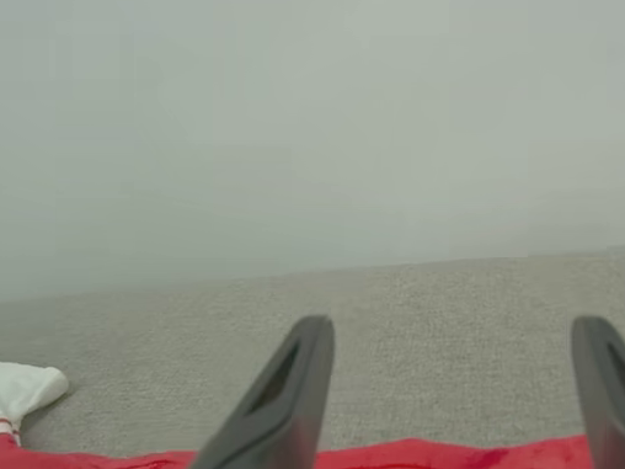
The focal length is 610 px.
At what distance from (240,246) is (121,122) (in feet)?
0.493

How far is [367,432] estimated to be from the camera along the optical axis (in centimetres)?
25.5

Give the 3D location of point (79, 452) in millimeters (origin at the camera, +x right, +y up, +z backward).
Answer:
(-105, -100, -293)

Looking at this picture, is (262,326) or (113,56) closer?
(262,326)

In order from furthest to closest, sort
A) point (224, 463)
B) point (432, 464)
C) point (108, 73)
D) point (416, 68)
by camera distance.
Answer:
point (108, 73) > point (416, 68) > point (432, 464) > point (224, 463)

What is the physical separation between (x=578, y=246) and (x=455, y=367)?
0.311 m

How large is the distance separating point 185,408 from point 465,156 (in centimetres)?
33.1

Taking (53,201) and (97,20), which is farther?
(53,201)

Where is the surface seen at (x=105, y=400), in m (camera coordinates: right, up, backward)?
(-0.105, -0.086, -0.332)

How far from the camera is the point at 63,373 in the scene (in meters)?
0.347

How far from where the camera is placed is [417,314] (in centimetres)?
33.8

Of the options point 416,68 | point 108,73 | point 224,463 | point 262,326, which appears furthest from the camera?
point 108,73

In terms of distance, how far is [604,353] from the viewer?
86mm

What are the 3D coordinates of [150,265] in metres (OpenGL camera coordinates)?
(-0.160, -0.033, -0.661)

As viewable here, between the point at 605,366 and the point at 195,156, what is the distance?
1.774 ft

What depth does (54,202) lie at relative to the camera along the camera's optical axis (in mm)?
659

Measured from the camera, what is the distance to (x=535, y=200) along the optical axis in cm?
52.3

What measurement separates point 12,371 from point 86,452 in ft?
0.334

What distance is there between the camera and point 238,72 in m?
0.552

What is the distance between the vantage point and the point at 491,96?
0.500m

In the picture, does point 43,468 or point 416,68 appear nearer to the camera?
point 43,468

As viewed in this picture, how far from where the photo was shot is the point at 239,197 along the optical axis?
23.68 inches

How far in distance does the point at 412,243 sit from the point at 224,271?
0.639 ft
